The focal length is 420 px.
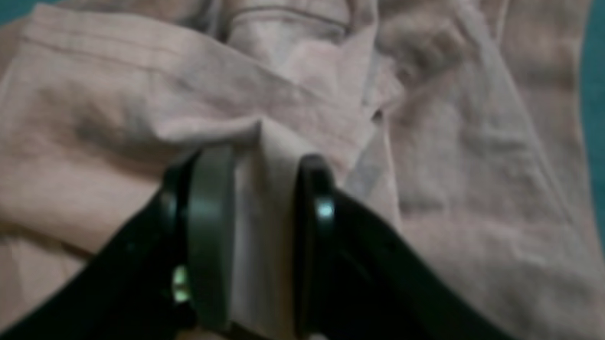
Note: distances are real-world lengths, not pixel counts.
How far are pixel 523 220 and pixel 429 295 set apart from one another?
0.069 metres

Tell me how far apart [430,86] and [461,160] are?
0.079ft

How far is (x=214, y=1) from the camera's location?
0.452 feet

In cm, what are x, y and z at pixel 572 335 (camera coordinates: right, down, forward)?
(7.2, 4.5, 11.7)

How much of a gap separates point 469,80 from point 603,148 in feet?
0.140

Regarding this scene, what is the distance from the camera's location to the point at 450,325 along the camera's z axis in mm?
64

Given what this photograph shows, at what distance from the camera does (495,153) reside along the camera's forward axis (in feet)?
0.420

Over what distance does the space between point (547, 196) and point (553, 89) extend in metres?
0.032

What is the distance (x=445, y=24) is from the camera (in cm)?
13.3

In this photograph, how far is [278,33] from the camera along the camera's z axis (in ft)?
0.407

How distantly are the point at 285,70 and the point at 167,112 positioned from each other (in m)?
0.036

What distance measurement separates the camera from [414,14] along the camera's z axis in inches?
5.36

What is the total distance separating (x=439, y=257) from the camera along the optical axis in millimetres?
123

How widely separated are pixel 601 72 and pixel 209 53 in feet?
0.370

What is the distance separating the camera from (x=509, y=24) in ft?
0.450

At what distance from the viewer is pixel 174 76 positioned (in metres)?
0.121

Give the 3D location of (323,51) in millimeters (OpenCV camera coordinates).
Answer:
(6, -35, 128)

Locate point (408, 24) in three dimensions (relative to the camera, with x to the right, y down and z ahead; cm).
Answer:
(3.1, -4.4, 13.5)
